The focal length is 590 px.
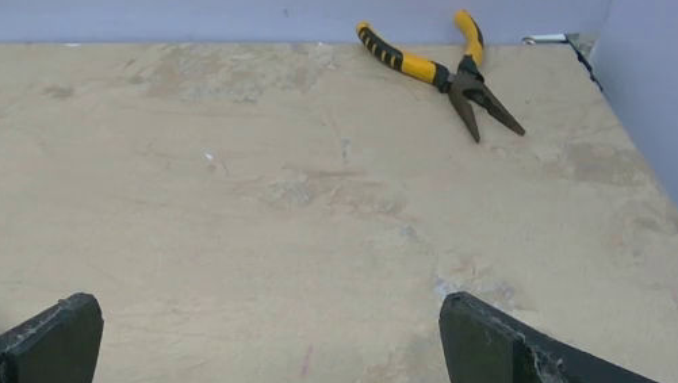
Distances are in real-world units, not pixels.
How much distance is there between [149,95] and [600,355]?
32.9cm

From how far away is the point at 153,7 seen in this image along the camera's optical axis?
19.04 inches

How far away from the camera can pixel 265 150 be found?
386mm

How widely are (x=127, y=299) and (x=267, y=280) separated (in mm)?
73

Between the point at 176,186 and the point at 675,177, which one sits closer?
the point at 176,186

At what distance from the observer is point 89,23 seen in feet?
1.60

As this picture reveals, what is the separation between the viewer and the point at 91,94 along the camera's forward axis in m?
0.42

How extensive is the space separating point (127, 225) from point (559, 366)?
0.917 feet

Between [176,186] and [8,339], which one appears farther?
[176,186]

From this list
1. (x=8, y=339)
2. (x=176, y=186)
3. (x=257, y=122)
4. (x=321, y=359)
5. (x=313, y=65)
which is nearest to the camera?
(x=8, y=339)

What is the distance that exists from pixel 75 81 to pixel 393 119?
23.6cm

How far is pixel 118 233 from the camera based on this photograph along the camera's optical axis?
32.3 centimetres

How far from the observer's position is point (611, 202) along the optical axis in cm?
37.8

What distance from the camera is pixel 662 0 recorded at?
451 millimetres

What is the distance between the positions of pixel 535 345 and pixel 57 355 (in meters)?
0.09

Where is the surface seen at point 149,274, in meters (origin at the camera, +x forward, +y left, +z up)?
(0.303, 0.102, -0.044)

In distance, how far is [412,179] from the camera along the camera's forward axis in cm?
37.7

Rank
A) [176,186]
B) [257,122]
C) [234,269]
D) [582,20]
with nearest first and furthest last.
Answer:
[234,269] < [176,186] < [257,122] < [582,20]

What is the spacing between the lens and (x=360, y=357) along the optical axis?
28.0 centimetres

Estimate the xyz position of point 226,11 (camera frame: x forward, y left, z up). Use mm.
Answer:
(493, 94, 148)

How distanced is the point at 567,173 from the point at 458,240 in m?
0.10

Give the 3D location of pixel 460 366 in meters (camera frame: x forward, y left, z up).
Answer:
(0.135, -0.028, -0.040)

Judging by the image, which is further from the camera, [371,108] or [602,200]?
[371,108]
